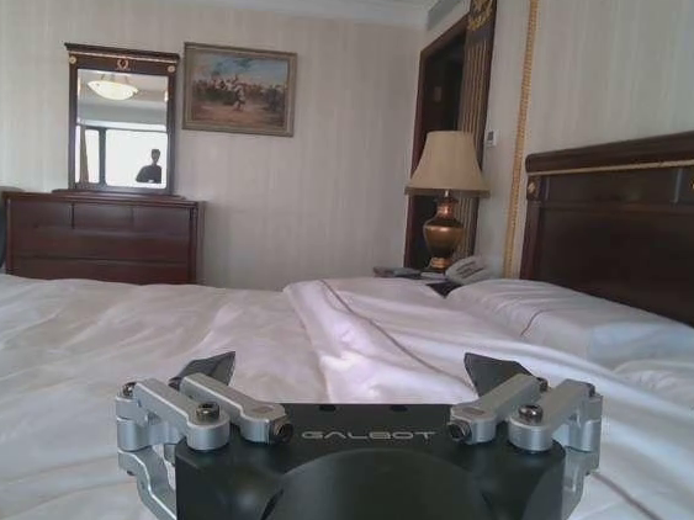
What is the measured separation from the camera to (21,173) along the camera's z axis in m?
3.21

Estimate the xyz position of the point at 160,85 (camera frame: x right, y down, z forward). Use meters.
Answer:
(-1.297, -1.218, 3.282)

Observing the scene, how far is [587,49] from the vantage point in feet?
5.97

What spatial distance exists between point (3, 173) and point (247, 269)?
1.79 metres

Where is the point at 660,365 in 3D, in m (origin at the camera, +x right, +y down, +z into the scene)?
(0.593, 0.200, 0.934)

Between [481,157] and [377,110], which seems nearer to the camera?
[481,157]

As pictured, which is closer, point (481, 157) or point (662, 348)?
point (662, 348)

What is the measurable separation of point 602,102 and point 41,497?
192.6 cm

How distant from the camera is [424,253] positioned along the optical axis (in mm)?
3680

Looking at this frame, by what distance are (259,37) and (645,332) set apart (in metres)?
3.13

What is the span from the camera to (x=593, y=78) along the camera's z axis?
1.78 metres

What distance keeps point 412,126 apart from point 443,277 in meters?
1.80

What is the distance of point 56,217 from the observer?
287.1 centimetres

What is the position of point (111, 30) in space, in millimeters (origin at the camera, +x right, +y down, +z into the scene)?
(-1618, -1583, 3206)

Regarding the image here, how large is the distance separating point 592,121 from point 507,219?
2.104 ft

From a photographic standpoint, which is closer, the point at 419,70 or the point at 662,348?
the point at 662,348

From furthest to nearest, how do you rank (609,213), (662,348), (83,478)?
(609,213) > (662,348) > (83,478)

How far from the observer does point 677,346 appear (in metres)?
1.21

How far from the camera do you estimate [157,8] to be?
324.4 cm

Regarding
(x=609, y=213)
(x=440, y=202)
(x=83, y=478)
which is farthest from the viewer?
(x=440, y=202)

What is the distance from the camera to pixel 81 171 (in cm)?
325.3

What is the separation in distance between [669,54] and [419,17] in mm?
2495

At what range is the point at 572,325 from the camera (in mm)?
1246
